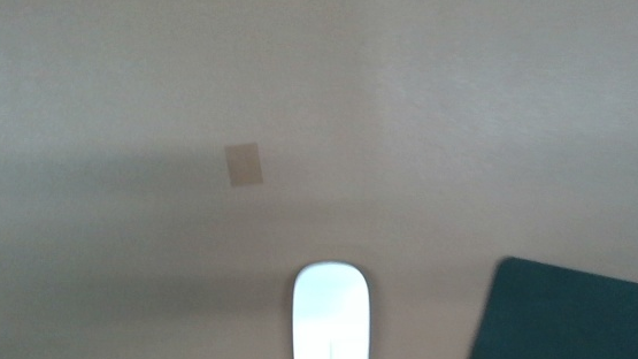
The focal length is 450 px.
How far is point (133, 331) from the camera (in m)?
0.35
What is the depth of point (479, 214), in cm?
34.7
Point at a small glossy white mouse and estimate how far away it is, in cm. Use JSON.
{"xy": [331, 291], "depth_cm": 34.3}
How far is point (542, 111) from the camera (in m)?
0.33
